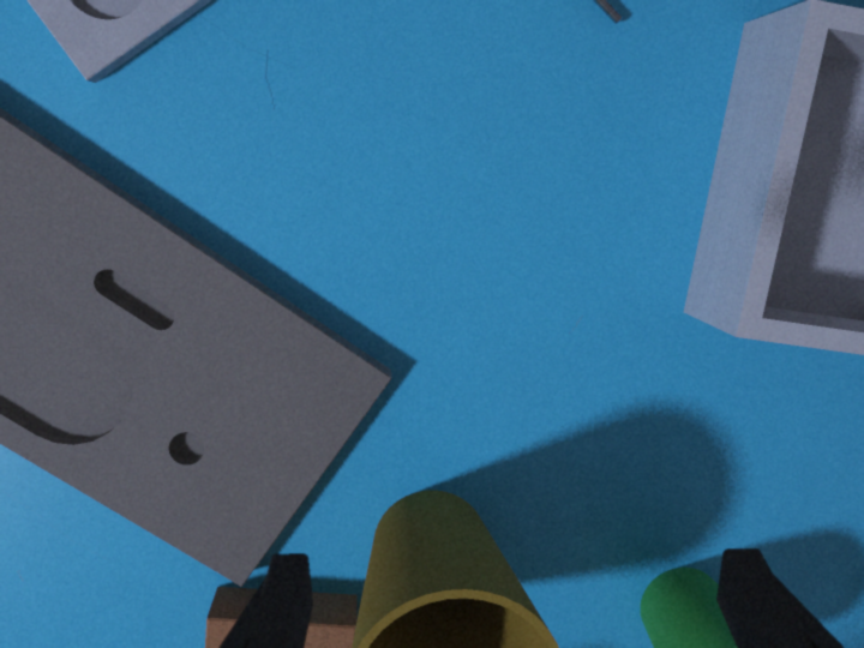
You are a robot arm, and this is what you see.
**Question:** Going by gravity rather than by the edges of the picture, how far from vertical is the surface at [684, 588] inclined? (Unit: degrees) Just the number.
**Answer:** 4

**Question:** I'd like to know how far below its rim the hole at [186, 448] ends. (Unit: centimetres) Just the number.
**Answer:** 0.7

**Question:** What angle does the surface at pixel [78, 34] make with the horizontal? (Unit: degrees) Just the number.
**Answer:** 0

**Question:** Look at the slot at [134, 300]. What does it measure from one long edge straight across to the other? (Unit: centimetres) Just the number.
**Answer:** 1.1

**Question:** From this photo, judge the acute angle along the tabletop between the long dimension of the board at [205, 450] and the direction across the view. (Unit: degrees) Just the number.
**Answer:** 36

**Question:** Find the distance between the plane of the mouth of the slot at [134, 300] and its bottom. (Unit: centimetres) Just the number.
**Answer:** 0.7

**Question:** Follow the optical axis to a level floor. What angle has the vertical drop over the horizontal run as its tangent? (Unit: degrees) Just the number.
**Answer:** 78

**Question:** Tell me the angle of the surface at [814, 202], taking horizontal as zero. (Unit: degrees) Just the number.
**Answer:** 0

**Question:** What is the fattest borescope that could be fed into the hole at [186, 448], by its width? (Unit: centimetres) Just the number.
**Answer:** 1.4

